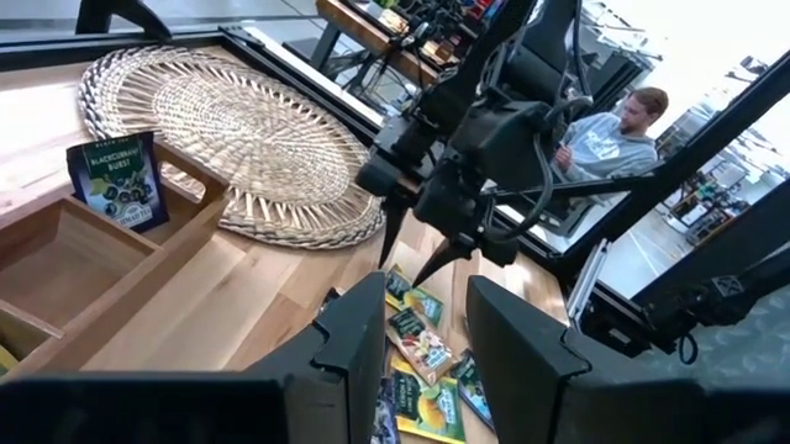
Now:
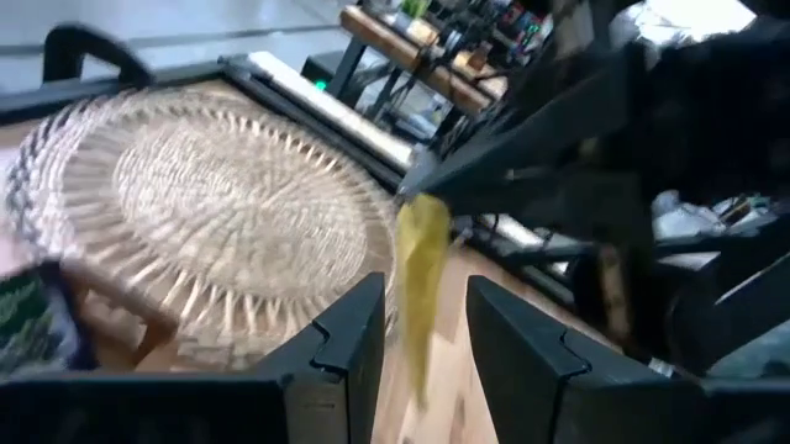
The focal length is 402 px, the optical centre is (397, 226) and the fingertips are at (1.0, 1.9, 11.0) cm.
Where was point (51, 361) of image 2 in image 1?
[144, 205]
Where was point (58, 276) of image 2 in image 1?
[151, 147]
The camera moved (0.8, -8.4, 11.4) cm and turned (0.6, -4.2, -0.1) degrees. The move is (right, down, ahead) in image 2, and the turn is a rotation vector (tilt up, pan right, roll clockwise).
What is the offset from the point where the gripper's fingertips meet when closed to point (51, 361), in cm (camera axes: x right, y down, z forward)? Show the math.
Same point in image 1: (144, 205)
Lens distortion: small
Corrected for the turn = (144, 205) rotated by (-0.6, 4.2, 0.1) degrees = (184, 210)
Parallax in y = 210 - 361 = -151 px
Pixels from centre = 210 - 226 = -16 px
Depth = (focal length × move down - pixels from centre × move ahead) / parallax = (402 × (-8.4) - (-16) × 11.4) / (-151) = (-3376.8 - (-182.4)) / (-151) = -3194.4 / (-151) = 21.2 cm
Right of the camera ≈ -18.6 cm
Down from the camera ≈ 7.3 cm
From the fingertips = (right, down, depth) - fingertips = (-18.6, 7.3, 21.2) - (1.0, 1.9, 11.0) = (-19.6, 5.4, 10.2) cm
If I closed now, would that point be between the fingertips? no
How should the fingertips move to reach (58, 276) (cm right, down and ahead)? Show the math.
Same point in image 1: (151, 147)
Lens distortion: small
Corrected for the turn = (151, 147) rotated by (-0.6, 4.2, 0.1) degrees = (190, 154)
Parallax in x = 190 - 58 = 132 px
Pixels from centre = 190 - 397 = -207 px
Depth = (focal length × move right - pixels from centre × move ahead) / parallax = (402 × 0.8 - (-207) × 11.4) / 132 = (321.6 - (-2359.8)) / 132 = 2681.4 / 132 = 20.3 cm
Right of the camera ≈ -17.4 cm
Down from the camera ≈ 2.6 cm
From the fingertips = (right, down, depth) - fingertips = (-17.4, 2.6, 20.3) - (1.0, 1.9, 11.0) = (-18.4, 0.7, 9.3) cm
If I closed now, would that point be between the fingertips? no
